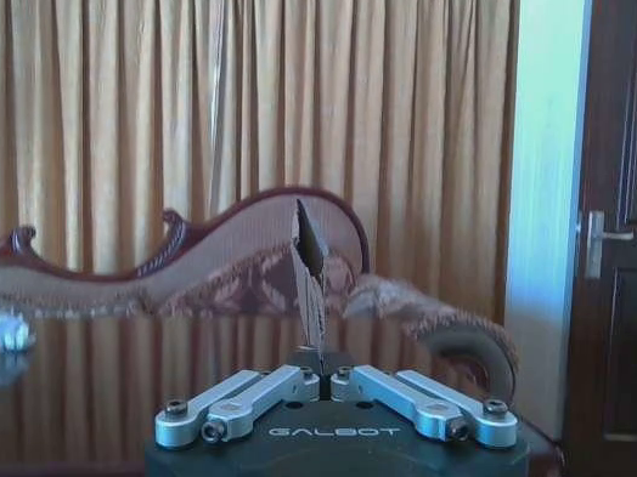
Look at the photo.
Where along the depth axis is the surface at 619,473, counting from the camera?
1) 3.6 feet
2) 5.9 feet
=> 2
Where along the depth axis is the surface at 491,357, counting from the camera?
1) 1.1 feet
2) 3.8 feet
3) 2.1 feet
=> 2
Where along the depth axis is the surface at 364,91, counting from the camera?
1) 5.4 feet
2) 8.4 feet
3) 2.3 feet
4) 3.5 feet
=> 2
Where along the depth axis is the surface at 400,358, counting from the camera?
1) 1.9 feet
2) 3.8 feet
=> 1
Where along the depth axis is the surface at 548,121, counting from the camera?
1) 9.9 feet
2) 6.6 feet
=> 2
